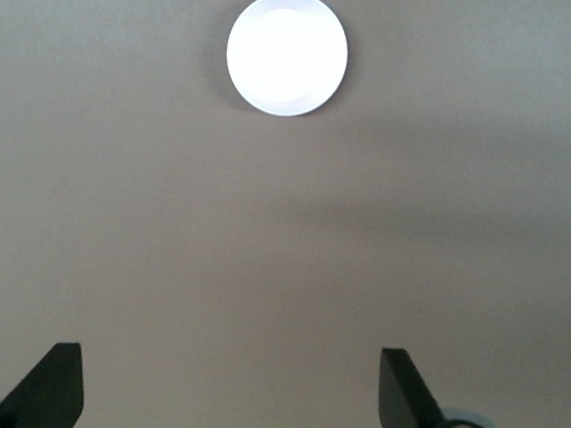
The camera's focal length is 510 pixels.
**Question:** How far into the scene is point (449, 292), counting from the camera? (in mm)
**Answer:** 612 millimeters

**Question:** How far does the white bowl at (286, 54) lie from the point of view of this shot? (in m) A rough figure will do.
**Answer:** 0.52 meters

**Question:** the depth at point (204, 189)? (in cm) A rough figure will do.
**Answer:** 56 centimeters

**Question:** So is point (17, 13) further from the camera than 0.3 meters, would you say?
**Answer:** yes

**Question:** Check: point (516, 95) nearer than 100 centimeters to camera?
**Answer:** yes

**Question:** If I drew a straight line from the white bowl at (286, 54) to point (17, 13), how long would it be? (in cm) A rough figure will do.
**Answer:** 28 centimeters

